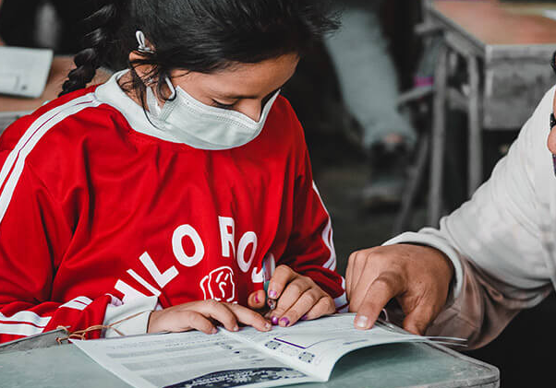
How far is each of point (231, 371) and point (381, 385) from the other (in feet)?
0.49

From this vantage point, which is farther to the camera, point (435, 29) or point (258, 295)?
point (435, 29)

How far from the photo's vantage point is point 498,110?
7.72 ft

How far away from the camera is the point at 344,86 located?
436cm

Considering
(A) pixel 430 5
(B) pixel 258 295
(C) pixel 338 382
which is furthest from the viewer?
(A) pixel 430 5

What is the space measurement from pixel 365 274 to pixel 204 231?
0.23m

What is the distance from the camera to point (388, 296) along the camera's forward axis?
133 centimetres

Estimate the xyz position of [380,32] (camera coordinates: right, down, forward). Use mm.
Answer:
(454, -713, 4466)

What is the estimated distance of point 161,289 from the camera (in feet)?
4.63

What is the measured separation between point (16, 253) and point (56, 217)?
0.07 m

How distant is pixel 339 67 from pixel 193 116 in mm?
3069

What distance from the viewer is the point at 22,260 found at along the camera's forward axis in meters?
1.32

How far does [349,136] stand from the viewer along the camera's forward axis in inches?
201

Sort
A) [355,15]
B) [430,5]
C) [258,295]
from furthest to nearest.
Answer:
[355,15]
[430,5]
[258,295]

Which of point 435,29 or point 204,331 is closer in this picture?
point 204,331

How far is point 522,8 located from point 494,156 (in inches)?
16.4

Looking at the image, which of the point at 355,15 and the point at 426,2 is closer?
the point at 426,2

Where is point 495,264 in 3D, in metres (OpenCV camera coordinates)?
(0.34, 0.11, 1.57)

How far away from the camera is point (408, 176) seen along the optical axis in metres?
3.84

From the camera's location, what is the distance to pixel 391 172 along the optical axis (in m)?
4.09

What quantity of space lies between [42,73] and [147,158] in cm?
90

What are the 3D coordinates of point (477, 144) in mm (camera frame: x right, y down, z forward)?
(513, -128, 2596)

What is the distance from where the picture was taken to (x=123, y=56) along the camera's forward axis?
5.03 ft
